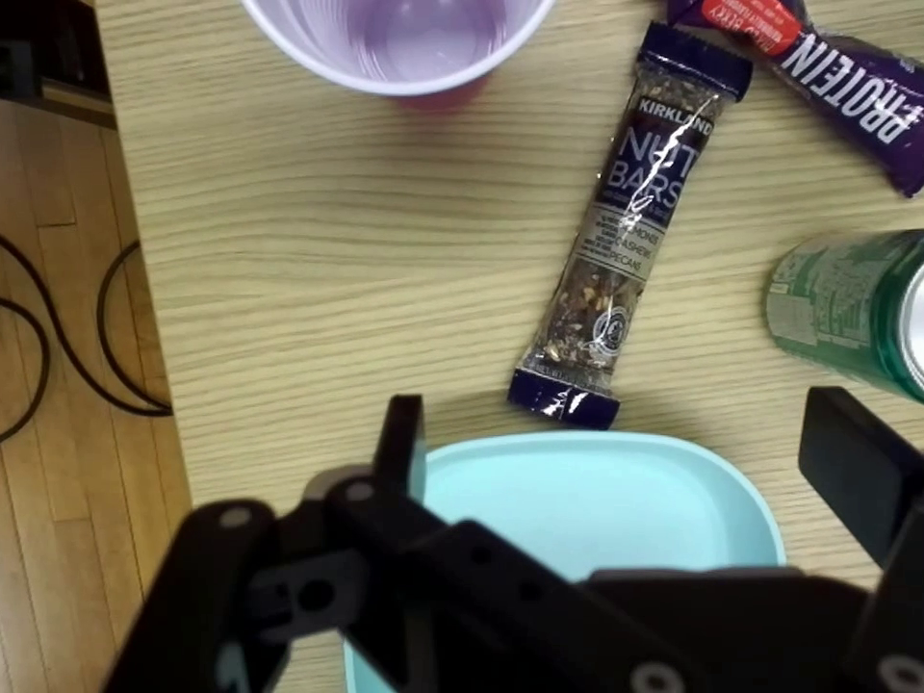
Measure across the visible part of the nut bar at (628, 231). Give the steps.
Real span ≈ 16.7 cm
Edges: (556, 419), (704, 39)
Span in pixels = sqrt((704 - 556)^2 + (419 - 39)^2) = 408 px
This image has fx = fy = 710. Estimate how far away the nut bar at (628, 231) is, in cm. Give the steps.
Distance from the camera = focal length * real span / span in pixels = 710 * 16.7 / 408 = 29.1 cm
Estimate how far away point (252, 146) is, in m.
0.300
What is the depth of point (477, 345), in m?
0.314
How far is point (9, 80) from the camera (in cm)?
28.0
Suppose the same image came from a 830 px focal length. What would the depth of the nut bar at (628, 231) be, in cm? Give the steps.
Distance from the camera = focal length * real span / span in pixels = 830 * 16.7 / 408 = 34.0 cm
